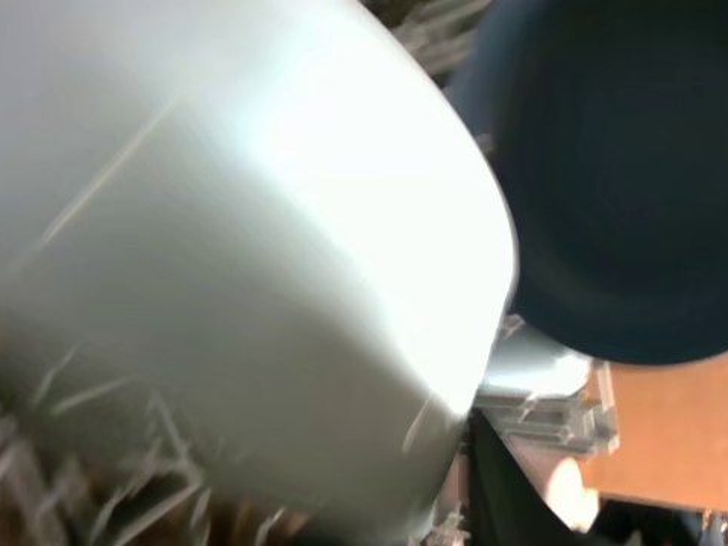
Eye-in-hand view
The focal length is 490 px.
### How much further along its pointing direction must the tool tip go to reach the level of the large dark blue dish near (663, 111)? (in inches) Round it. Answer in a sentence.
The along-axis distance from the fingertips to the large dark blue dish near (663, 111) works out to 7 inches.

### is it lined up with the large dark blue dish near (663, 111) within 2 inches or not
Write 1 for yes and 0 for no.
0

